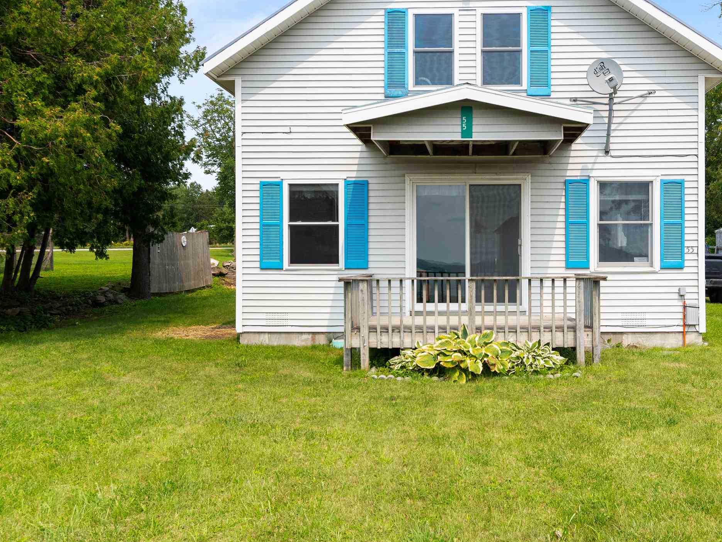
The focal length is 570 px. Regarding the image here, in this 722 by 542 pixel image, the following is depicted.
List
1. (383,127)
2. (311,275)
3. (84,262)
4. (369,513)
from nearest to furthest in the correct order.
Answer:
(369,513)
(383,127)
(311,275)
(84,262)

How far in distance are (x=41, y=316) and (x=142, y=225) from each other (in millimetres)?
3274

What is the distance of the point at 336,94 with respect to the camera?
9.38 meters

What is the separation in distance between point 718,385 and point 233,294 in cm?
1589

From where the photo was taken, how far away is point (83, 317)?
565 inches

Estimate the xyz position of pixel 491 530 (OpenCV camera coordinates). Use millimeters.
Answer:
(794, 1561, 3391)

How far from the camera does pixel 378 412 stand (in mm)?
5900

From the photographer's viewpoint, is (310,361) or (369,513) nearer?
(369,513)

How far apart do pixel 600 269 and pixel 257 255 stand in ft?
18.4

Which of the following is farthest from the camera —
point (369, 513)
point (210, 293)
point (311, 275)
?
point (210, 293)

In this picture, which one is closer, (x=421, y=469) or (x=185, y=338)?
(x=421, y=469)

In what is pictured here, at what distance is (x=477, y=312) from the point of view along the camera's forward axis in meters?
8.17

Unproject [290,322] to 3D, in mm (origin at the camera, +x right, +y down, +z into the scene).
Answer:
(-1102, 835, 9719)

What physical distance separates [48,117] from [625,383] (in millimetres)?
9580

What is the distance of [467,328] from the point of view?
7.57 meters

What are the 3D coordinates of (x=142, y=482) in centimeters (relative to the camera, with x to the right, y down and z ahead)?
(-152, 150, 442)

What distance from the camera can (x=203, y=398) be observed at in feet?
22.1

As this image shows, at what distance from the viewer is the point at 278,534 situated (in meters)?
3.54

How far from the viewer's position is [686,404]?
18.5 ft

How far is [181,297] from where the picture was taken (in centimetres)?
1871

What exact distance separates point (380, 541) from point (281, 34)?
8.27 meters

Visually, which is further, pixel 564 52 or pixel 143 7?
pixel 143 7

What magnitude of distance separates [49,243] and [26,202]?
1021cm
